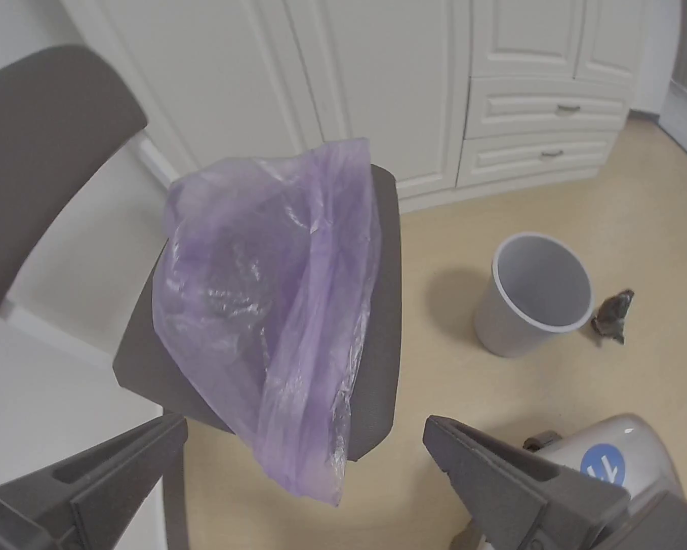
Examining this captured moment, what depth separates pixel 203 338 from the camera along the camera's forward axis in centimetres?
16.5

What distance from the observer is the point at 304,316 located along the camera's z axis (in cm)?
21.7

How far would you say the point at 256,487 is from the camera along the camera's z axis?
1.653ft

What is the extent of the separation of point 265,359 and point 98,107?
41.7 centimetres

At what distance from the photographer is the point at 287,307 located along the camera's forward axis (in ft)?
0.731

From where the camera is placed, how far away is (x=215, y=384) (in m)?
0.163

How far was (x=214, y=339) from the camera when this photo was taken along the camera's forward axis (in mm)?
168

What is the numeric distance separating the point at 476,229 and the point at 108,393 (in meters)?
1.131

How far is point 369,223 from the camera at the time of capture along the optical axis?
28.6cm

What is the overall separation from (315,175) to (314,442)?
0.949 feet

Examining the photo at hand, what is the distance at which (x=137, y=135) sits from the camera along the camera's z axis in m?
0.325

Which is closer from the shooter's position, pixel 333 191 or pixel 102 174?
pixel 333 191

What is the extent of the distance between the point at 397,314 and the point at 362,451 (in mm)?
130

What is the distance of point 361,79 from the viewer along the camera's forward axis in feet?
1.725

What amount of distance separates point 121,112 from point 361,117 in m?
0.519

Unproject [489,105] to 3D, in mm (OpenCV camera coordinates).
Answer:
(414, -466, 616)

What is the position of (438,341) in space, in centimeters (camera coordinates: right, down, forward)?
(24.9, 16.8, 66.1)

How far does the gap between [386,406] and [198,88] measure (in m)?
0.666

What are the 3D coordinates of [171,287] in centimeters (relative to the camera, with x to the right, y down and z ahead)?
(-12.4, 0.8, 16.5)

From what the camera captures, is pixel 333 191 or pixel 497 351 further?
pixel 497 351

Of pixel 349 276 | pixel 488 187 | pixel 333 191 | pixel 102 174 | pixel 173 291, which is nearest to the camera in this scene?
pixel 173 291

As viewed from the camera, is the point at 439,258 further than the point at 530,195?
No

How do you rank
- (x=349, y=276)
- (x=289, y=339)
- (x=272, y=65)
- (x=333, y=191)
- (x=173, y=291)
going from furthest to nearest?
(x=272, y=65) > (x=333, y=191) > (x=349, y=276) > (x=289, y=339) > (x=173, y=291)
